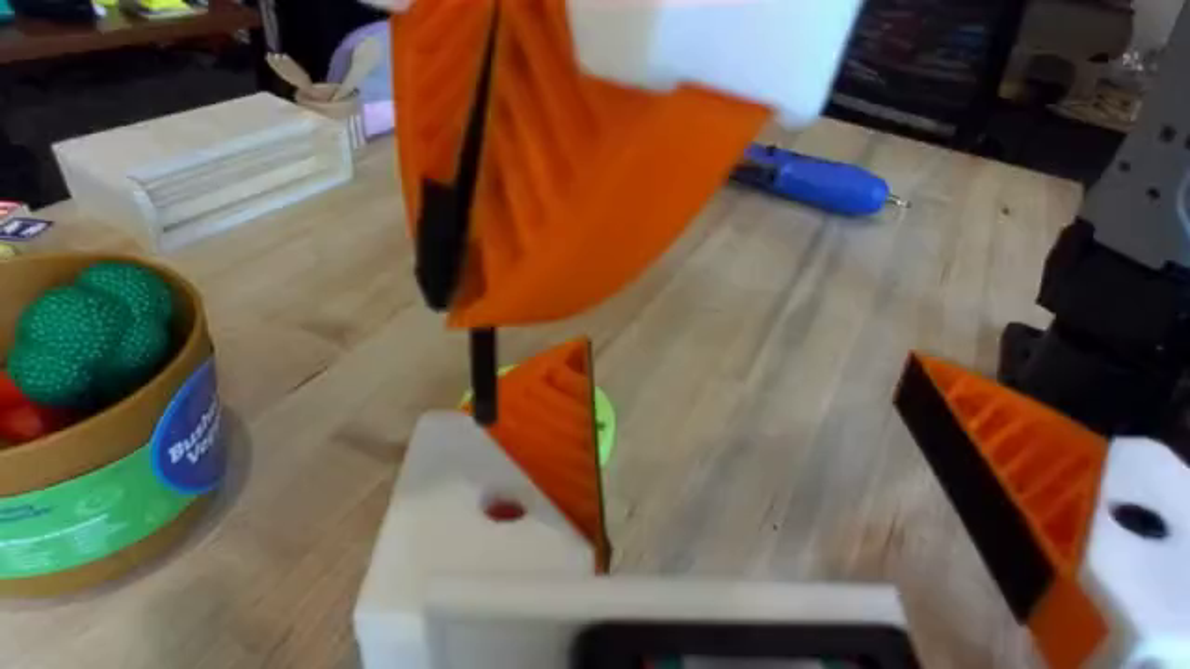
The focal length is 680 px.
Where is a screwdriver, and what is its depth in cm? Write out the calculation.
Pixel: (837, 186)
Edges: (815, 208), (826, 160)
Apparent size = √((826 − 815)² + (208 − 160)²) = 49 px
True size ≈ 4.6 cm
Distance from the camera = focal length × true size ÷ apparent size = 680 × 4.6 ÷ 49 = 63.8 cm
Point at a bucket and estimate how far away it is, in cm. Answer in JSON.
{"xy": [108, 484], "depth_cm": 25.9}
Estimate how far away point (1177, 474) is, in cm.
11.6
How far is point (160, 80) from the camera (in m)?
2.749
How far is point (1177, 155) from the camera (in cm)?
29.8
